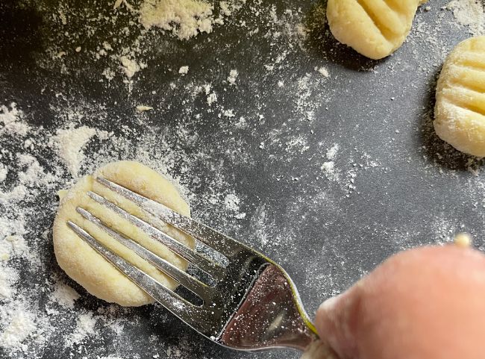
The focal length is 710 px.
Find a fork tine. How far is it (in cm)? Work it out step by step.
Pixel: (177, 220)
Edges: (95, 178), (245, 247)
Size in the image = √((245 − 95)² + (247 − 178)²) = 165 px
Physical size ≈ 5.1 cm
Distance from the camera = focal length × physical size / size in the image = 710 × 5.1 / 165 = 21.9 cm
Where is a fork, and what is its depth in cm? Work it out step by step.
Pixel: (224, 295)
Edges: (78, 208), (331, 356)
Size in the image = √((331 − 78)² + (356 − 208)²) = 293 px
Physical size ≈ 9.0 cm
Distance from the camera = focal length × physical size / size in the image = 710 × 9.0 / 293 = 21.8 cm
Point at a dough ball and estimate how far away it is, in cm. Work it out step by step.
Pixel: (93, 261)
Edges: (95, 294), (138, 163)
Size in the image = √((138 − 95)² + (294 − 163)²) = 138 px
Physical size ≈ 4.4 cm
Distance from the camera = focal length × physical size / size in the image = 710 × 4.4 / 138 = 22.6 cm
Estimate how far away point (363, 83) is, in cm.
23.8
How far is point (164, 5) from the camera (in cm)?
23.7
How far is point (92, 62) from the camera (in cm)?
23.7
